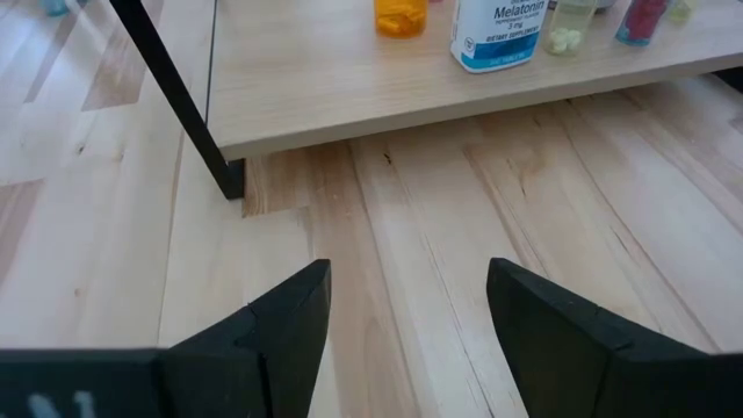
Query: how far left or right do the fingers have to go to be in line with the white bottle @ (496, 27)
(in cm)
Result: right: 5.5
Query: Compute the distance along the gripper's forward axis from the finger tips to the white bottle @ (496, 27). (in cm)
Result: 14.6
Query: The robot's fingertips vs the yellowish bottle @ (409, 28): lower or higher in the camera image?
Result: lower
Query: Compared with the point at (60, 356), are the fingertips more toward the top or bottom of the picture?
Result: top
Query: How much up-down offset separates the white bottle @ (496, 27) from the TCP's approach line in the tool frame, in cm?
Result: up: 7.8
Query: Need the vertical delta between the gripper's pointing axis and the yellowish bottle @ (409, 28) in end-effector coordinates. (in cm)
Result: up: 8.2
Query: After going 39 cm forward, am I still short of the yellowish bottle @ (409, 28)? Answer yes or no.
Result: no
